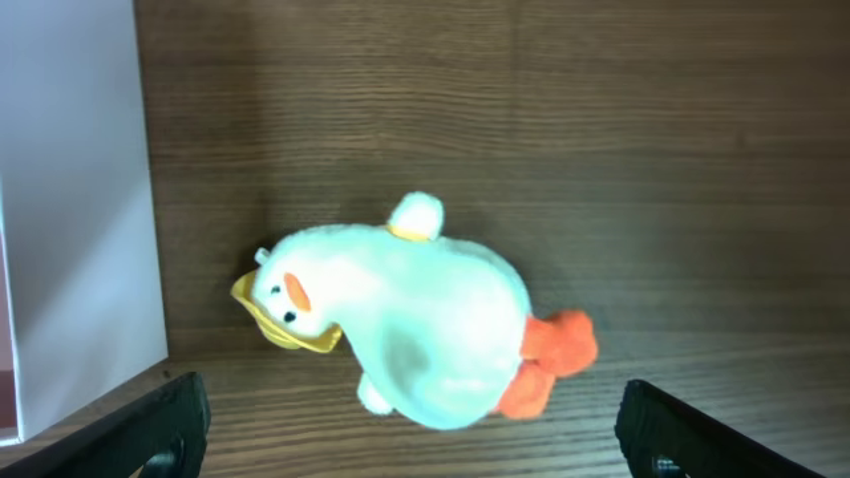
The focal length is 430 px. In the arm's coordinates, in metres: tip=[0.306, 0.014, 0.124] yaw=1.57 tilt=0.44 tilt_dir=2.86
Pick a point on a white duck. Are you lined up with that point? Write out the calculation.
White duck: at (423, 296)
Spot straight below the gripper: (397, 327)
Gap right in the image ≈ 0.010 m
Gap up in the image ≈ 0.012 m
Image right, in the arm's axes = (cos(yaw), sin(yaw)) = (cos(1.57), sin(1.57)) = (0.001, 1.000)
Image up, in the arm's axes = (-sin(yaw), cos(yaw)) = (-1.000, 0.001)
Move = gap right × image right + gap up × image up = 0.010 × (0.001, 1.000) + 0.012 × (-1.000, 0.001) = (-0.012, 0.010) m
New position = tip + move = (0.306, 0.014) + (-0.012, 0.010) = (0.294, 0.024) m
Length of the move = √((-0.012)² + 0.010²) = 0.016 m
Lined up (within 0.02 m)? 0.016 < 0.02, so yes
